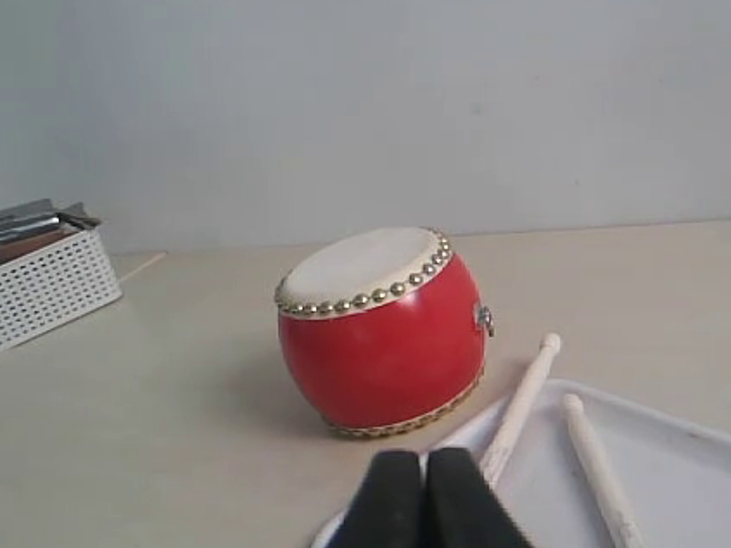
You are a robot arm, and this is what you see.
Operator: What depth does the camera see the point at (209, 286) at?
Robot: ~38.7 inches.
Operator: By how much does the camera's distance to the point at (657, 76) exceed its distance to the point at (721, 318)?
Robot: ~4.5 inches.
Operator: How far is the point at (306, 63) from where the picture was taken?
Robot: ~34.3 inches.
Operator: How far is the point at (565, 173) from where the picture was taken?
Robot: ~30.0 inches.
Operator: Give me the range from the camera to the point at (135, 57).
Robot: ~39.9 inches.
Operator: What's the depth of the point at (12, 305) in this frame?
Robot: ~39.2 inches.
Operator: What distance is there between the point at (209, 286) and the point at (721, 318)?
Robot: ~23.4 inches.
